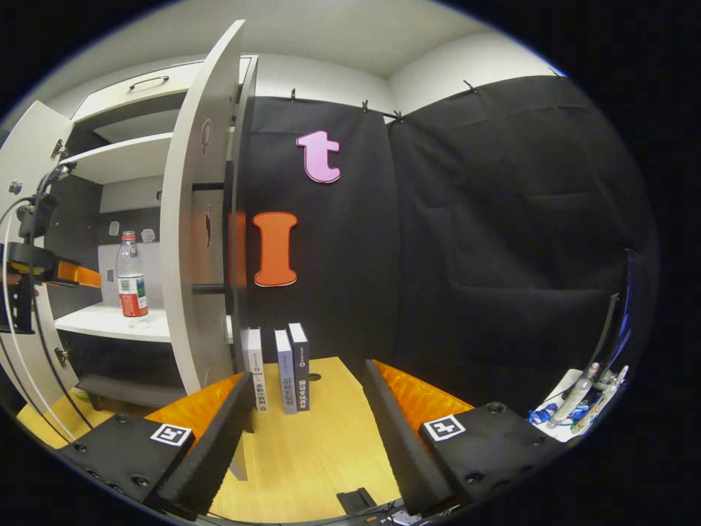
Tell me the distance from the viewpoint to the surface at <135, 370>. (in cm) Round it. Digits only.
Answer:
41
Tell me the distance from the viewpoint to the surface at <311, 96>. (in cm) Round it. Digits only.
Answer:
98
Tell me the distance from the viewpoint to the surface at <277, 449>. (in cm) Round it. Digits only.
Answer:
41
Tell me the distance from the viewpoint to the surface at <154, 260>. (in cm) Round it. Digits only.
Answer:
55
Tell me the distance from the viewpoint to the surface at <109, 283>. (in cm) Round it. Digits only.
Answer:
47
